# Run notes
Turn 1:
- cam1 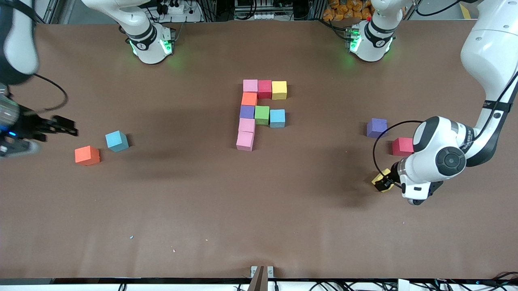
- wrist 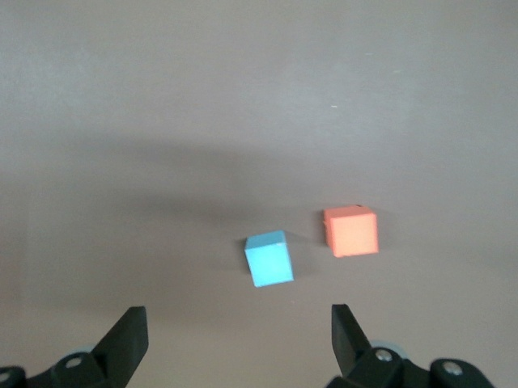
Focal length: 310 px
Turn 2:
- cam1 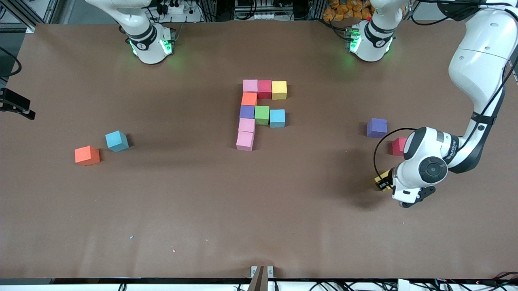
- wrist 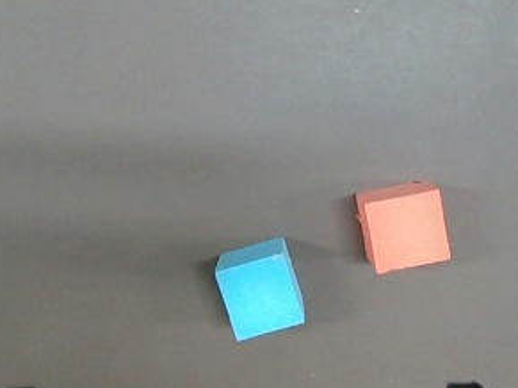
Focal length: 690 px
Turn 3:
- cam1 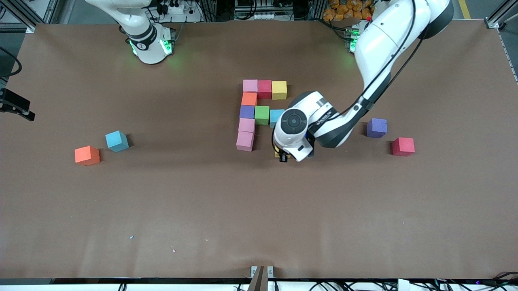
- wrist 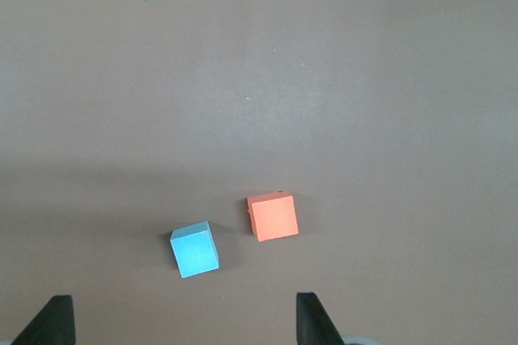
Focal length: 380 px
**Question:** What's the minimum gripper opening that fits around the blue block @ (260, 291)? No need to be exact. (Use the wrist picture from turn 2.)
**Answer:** 6 centimetres.

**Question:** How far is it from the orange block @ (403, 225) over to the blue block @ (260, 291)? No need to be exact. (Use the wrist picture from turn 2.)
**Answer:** 13 centimetres.

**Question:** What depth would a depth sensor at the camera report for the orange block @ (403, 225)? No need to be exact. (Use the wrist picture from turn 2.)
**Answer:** 55 centimetres.

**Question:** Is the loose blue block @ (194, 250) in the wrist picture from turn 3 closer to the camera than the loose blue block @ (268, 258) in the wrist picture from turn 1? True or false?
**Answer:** False.

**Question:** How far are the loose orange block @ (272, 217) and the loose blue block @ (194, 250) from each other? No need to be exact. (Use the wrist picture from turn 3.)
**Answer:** 13 centimetres.

